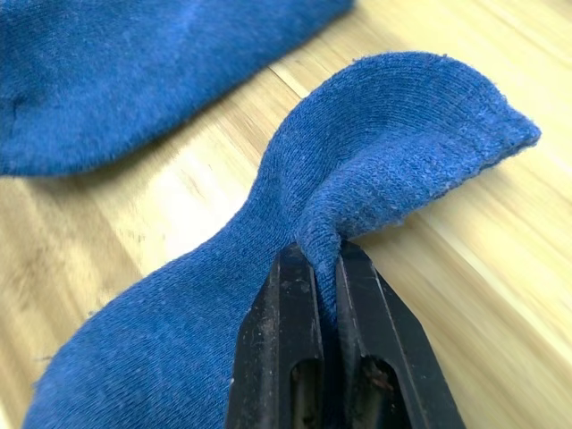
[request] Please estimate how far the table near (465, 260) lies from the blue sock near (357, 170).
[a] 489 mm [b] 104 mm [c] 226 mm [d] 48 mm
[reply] [d] 48 mm
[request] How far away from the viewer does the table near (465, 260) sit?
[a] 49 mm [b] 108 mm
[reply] [b] 108 mm
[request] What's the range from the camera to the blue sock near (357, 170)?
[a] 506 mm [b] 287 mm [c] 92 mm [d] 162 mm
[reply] [c] 92 mm
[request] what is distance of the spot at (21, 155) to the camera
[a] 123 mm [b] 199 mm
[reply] [a] 123 mm
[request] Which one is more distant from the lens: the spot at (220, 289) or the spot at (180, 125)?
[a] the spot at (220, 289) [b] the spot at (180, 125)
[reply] [b] the spot at (180, 125)
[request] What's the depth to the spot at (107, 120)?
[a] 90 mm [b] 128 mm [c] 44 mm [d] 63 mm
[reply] [b] 128 mm
